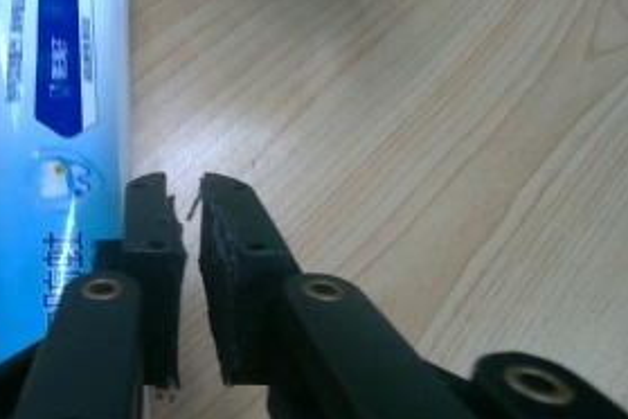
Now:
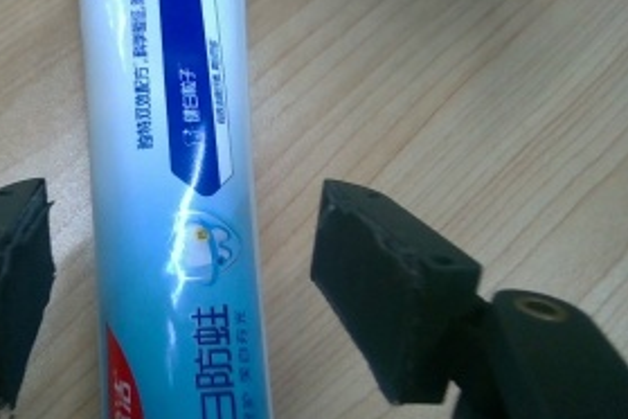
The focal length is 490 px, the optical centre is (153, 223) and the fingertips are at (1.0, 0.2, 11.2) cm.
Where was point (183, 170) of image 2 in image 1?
[47, 117]
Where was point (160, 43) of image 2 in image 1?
[36, 20]
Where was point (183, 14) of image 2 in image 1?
out of view
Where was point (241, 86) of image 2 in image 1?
[115, 56]
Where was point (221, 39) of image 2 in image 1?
[94, 17]
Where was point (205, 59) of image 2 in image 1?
[77, 32]
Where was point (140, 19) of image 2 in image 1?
[20, 3]
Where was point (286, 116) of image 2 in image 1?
[176, 100]
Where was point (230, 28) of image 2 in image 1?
[106, 10]
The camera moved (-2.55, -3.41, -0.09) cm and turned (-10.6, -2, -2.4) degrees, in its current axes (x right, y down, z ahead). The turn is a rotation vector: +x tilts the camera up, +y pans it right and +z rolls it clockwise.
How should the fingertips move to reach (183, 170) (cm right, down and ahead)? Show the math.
Same point in image 1: (47, 117)
Lens distortion: small
With the camera's turn undone = (47, 117) rotated by (10.6, 2, 2.4) degrees = (66, 14)
Disparity in y = 14 - 170 = -156 px
Pixels from centre = 14 - 223 = -209 px
Depth = (focal length * move down - pixels from centre * move ahead) / disparity = (490 * (-3.41) - (-209) * (-0.09)) / (-156) = (-1670.9 - 18.81) / (-156) = -1689.71 / (-156) = 10.8 cm
Right of the camera = (x - centre x) * depth / focal length = (183 - 153) * 10.8 / 490 = 0.7 cm
Down from the camera = (y - centre y) * depth / focal length = (170 - 223) * 10.8 / 490 = -1.2 cm
From the fingertips = (right, down, depth) - fingertips = (0.7, -1.2, 10.8) - (1.0, 0.2, 11.2) = (-0.3, -1.4, -0.4) cm
Is that point where the fingertips would close? maybe
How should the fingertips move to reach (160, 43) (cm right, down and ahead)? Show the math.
Same point in image 1: (36, 20)
Lens distortion: small
With the camera's turn undone = (36, 20) rotated by (10.6, 2, 2.4) degrees = (54, -99)
Disparity in y = -99 - 43 = -142 px
Pixels from centre = -99 - 223 = -322 px
Depth = (focal length * move down - pixels from centre * move ahead) / disparity = (490 * (-3.41) - (-322) * (-0.09)) / (-142) = (-1670.9 - 28.98) / (-142) = -1699.88 / (-142) = 12.0 cm
Right of the camera = (x - centre x) * depth / focal length = (160 - 153) * 12.0 / 490 = 0.2 cm
Down from the camera = (y - centre y) * depth / focal length = (43 - 223) * 12.0 / 490 = -4.4 cm
From the fingertips = (right, down, depth) - fingertips = (0.2, -4.4, 12.0) - (1.0, 0.2, 11.2) = (-0.8, -4.6, 0.8) cm
Is that point where the fingertips would close? no
